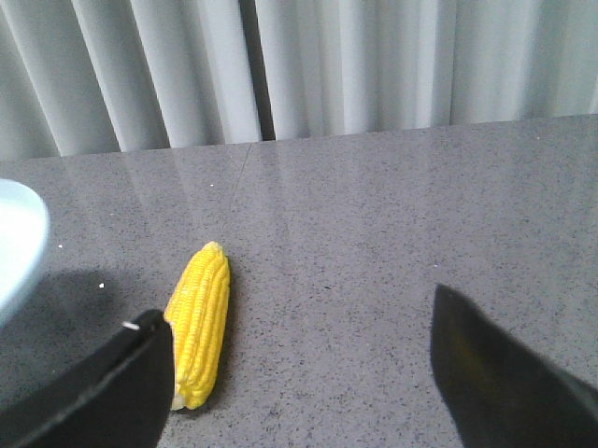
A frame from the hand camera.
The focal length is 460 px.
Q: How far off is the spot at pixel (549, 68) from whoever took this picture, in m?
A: 0.681 m
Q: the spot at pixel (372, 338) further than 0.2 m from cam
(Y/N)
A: Y
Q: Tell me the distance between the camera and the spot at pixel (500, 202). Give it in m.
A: 0.526 m
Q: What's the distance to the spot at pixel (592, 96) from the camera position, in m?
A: 0.685 m
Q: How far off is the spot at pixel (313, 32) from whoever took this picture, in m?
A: 0.673 m
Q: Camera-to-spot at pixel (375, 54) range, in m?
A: 0.686 m
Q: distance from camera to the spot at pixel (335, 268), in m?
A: 0.459 m
